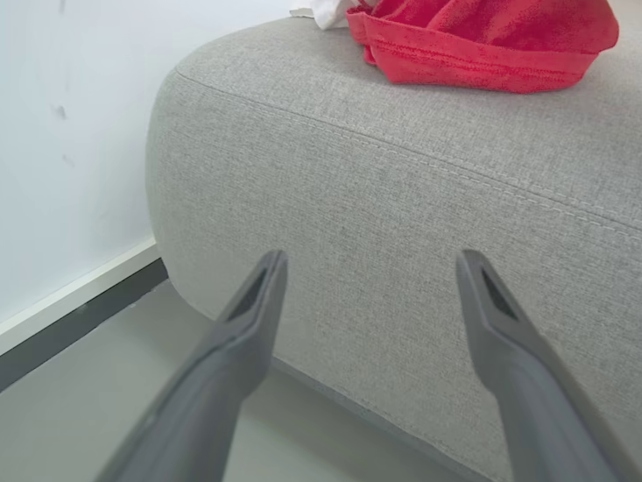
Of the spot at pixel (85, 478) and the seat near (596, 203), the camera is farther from the spot at pixel (85, 478).
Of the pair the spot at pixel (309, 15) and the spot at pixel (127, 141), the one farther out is the spot at pixel (127, 141).
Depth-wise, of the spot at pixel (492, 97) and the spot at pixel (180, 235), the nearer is the spot at pixel (492, 97).
